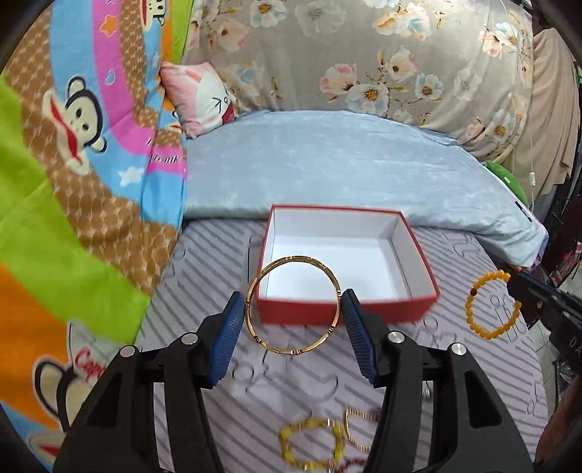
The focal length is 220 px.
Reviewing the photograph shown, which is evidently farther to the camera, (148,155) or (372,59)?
(372,59)

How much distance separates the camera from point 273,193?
1.460 feet

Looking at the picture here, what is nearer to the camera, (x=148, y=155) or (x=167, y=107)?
(x=148, y=155)

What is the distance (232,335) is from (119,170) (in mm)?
466

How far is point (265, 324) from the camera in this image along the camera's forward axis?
0.27 meters

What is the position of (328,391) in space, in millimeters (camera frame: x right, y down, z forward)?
(42, 175, 207)

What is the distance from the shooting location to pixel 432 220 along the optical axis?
0.41 m

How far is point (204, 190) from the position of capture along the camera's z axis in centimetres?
45.0

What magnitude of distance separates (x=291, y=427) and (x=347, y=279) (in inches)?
8.89

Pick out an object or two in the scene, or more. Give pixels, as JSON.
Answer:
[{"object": "red box", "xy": [377, 309]}, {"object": "yellow bead bracelet", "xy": [311, 445]}, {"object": "gold bangle", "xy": [294, 305]}]

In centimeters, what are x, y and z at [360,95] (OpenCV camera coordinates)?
(34.1, -69.6, 91.1)

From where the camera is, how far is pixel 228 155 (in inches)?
23.25

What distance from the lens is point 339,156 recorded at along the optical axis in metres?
0.61

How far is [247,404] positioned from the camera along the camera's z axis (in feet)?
0.63

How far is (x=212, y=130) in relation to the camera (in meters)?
0.80

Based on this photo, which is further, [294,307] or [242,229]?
[242,229]

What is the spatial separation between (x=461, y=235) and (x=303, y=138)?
22.94 inches

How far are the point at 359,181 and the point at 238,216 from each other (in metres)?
0.29
